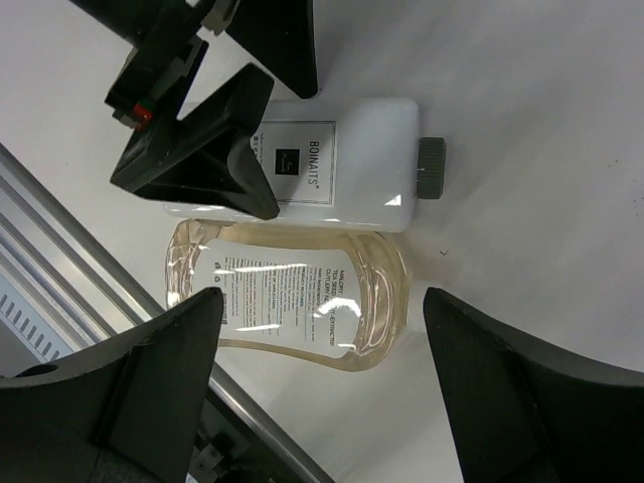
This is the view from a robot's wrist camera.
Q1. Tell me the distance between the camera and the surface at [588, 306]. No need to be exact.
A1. around 24 cm

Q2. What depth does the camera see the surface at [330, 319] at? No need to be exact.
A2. around 23 cm

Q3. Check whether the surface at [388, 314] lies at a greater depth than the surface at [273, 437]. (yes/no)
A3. no

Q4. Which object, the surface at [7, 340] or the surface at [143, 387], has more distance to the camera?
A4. the surface at [7, 340]

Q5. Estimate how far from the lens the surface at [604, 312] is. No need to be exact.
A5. around 23 cm

